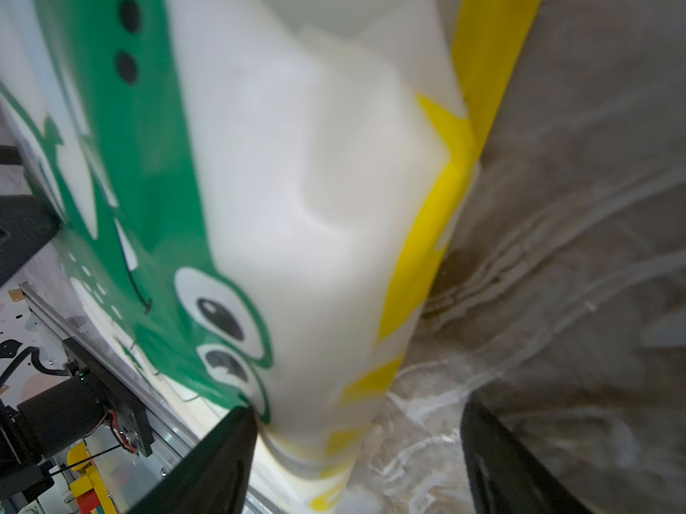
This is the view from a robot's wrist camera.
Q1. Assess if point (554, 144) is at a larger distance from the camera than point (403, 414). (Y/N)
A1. N

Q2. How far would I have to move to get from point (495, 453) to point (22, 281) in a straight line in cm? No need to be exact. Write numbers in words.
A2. Seventy-three centimetres

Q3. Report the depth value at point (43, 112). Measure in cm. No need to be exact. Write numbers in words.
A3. Nine centimetres

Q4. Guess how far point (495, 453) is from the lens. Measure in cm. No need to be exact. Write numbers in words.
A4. Seven centimetres

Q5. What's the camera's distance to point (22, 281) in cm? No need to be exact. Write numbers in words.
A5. Fifty-two centimetres

